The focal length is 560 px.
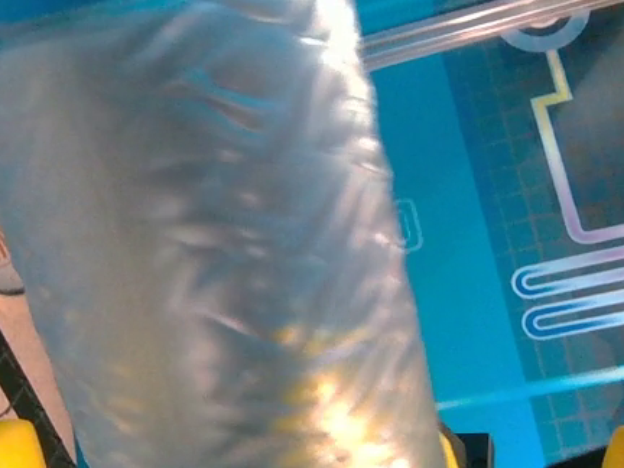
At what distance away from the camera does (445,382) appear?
727 millimetres

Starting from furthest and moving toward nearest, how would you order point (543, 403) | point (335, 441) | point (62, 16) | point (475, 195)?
point (475, 195), point (543, 403), point (335, 441), point (62, 16)

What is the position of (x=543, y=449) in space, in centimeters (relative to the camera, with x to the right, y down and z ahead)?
(28.9, 27.0, 69.1)

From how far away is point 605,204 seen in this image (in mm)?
722

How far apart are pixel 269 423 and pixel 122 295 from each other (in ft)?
0.099

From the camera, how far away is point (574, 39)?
76.5cm

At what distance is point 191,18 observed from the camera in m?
0.072

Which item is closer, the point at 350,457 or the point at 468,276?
the point at 350,457

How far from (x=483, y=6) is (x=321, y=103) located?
30.62 inches

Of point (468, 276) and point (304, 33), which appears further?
point (468, 276)

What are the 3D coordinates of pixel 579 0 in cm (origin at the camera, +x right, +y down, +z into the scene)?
(35.7, -31.0, 74.9)

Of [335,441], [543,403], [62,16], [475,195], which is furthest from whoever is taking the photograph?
[475,195]

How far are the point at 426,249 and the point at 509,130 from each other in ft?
0.642

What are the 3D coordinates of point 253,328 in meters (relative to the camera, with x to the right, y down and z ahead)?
(-0.009, 0.014, 0.084)

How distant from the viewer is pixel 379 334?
0.315 ft

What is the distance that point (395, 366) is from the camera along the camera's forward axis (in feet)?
0.327

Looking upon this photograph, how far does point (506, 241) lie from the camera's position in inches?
29.20

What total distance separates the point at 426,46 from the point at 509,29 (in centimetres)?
11.4

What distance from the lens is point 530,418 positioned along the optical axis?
0.700 meters

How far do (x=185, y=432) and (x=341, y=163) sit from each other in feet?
0.161

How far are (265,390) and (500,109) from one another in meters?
0.759

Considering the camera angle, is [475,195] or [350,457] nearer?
[350,457]

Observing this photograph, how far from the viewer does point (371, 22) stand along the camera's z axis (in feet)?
2.544
